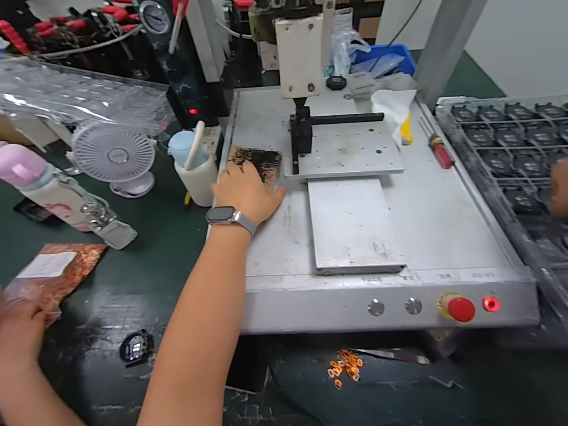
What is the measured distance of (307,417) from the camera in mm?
362

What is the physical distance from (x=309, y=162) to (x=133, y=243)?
45.6cm

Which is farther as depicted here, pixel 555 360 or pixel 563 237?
pixel 555 360

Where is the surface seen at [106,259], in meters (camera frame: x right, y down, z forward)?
(-0.388, 0.102, 0.524)

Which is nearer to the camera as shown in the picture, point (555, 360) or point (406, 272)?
point (406, 272)

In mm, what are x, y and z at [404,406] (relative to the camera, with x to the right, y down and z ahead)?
(184, 294, 364)

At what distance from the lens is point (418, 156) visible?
45.2 centimetres

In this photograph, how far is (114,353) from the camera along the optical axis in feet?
1.371

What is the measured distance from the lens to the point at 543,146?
41.9 centimetres

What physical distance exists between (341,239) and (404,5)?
3.137 ft

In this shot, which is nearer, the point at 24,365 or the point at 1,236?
the point at 24,365

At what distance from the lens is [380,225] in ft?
1.157

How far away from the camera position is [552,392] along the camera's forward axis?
14.59 inches

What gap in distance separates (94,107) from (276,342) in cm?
54.5

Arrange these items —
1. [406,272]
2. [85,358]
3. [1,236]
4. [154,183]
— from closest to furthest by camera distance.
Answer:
[406,272], [85,358], [154,183], [1,236]

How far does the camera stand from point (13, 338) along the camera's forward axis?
1.226 feet

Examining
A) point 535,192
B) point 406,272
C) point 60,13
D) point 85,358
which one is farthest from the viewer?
point 60,13

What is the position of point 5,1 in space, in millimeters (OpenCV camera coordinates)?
(-858, -650, 737)

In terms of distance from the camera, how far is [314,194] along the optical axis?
391mm

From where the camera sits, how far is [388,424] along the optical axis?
1.161 feet

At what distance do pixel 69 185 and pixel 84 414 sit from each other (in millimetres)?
406

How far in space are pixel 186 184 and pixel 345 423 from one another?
1.724 ft

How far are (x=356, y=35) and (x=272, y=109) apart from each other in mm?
472
